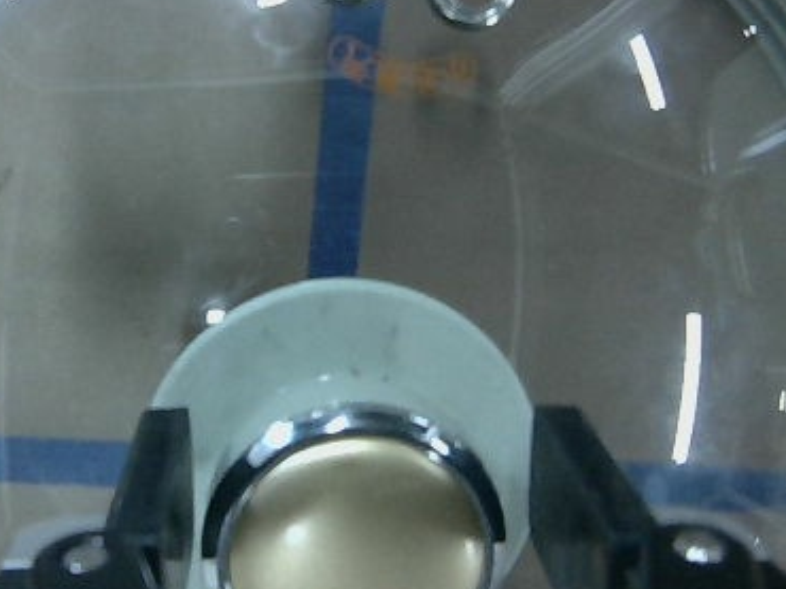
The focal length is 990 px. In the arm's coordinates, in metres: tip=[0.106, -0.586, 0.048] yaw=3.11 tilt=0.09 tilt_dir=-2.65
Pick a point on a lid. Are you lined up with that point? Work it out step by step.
Lid: pixel (245, 43)
Spot straight below the gripper: (365, 467)
Error right in the picture ≈ -0.017 m
Error up in the picture ≈ 0.067 m
Picture right, in the arm's axes = (cos(yaw), sin(yaw)) = (cos(3.11), sin(3.11)) = (-1.000, 0.032)
Picture up, in the arm's axes = (-sin(yaw), cos(yaw)) = (-0.032, -1.000)
Move = error right × picture right + error up × picture up = -0.017 × (-1.000, 0.032) + 0.067 × (-0.032, -1.000) = (0.015, -0.068) m
New position = tip + move = (0.106, -0.586) + (0.015, -0.068) = (0.121, -0.654) m
Length of the move = √(0.015² + (-0.068)²) = 0.070 m
Lined up (within 0.02 m)? 0.070 ≥ 0.02, so no
